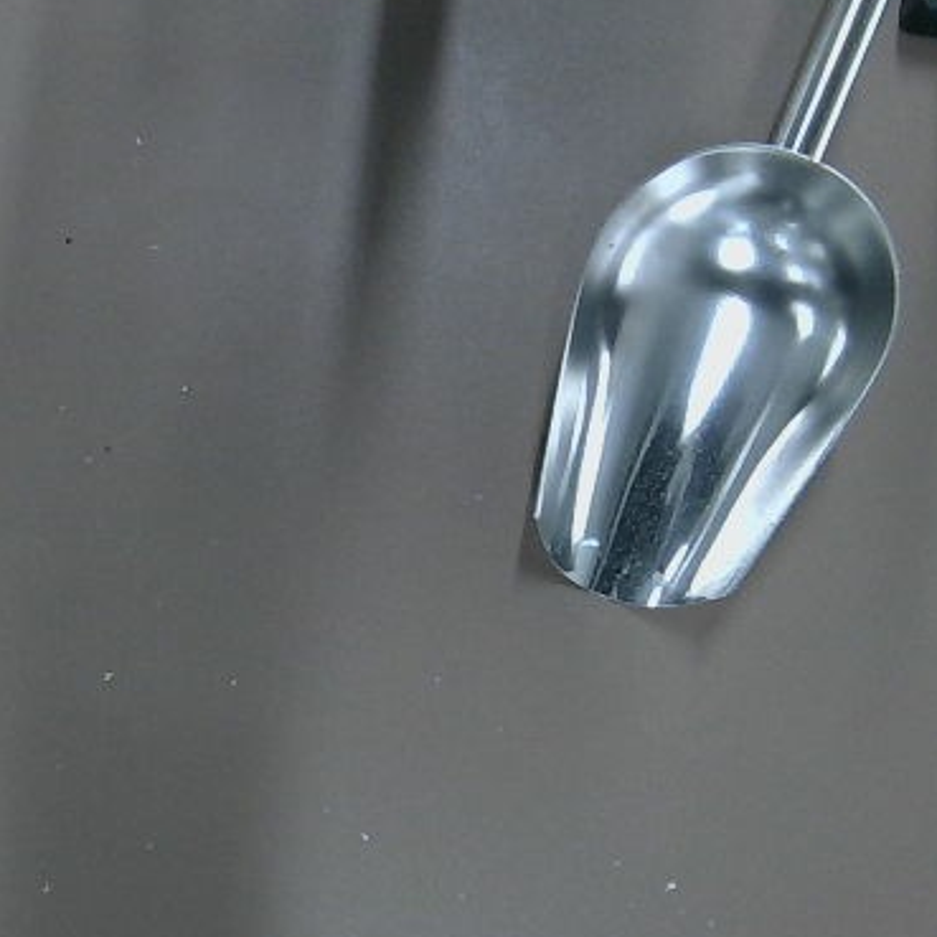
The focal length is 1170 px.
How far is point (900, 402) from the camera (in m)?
0.408
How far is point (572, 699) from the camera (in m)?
0.401
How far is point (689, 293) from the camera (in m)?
0.385
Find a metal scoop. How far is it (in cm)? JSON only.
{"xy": [724, 379], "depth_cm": 38.5}
